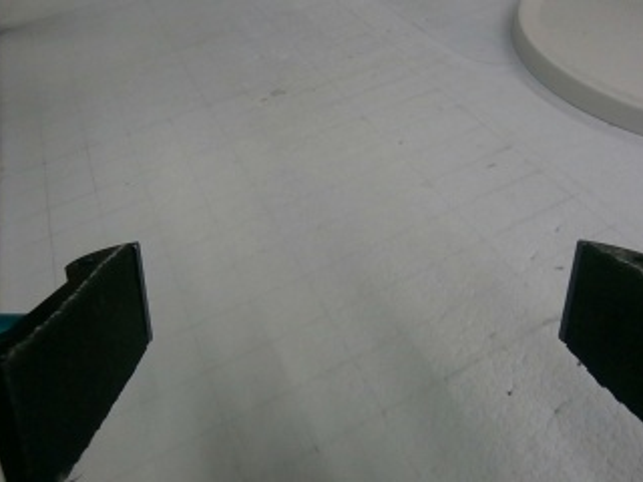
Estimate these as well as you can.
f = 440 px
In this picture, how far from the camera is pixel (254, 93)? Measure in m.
0.259 meters from the camera.
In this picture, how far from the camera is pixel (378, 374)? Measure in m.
0.146 meters from the camera.
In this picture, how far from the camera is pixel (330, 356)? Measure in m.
0.151 meters from the camera.
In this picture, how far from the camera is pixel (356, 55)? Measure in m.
0.277 meters from the camera.
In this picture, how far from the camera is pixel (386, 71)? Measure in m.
0.262 meters from the camera.
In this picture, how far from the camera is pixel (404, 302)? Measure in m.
0.163 meters from the camera.
